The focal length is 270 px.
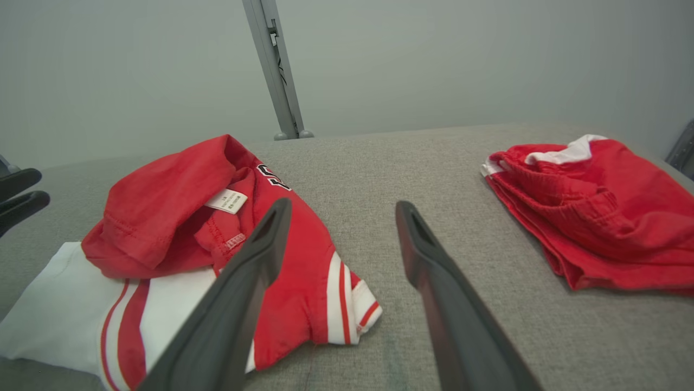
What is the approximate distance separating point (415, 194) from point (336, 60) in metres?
0.441

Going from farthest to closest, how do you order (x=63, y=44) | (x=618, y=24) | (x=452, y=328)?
1. (x=63, y=44)
2. (x=618, y=24)
3. (x=452, y=328)

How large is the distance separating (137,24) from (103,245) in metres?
0.597

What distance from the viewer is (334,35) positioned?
551mm

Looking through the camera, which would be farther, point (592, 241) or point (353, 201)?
point (353, 201)

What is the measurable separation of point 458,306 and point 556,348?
14.3 cm

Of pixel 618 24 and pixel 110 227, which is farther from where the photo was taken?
pixel 618 24

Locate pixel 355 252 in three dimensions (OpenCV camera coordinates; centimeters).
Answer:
(0.9, 4.9, 21.9)

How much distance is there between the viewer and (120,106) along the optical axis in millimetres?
682

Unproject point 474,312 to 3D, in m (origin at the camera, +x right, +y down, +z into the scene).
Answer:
(0.032, 0.030, 0.065)

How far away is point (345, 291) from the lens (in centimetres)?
16.7

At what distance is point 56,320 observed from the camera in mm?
204

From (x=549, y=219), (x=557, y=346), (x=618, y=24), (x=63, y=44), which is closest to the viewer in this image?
(x=557, y=346)

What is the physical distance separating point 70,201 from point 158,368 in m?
0.452

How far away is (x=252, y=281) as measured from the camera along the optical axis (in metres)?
0.072

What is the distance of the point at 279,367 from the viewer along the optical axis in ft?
0.536

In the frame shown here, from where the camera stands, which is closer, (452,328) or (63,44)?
(452,328)

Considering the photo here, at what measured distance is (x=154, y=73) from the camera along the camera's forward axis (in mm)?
622

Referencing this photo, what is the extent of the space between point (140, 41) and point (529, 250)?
2.662 feet

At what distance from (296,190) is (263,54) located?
44.6 centimetres

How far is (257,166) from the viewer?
0.290 meters

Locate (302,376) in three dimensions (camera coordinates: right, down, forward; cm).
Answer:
(-2.6, 11.2, 15.9)

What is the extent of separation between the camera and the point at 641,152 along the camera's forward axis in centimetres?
29.7
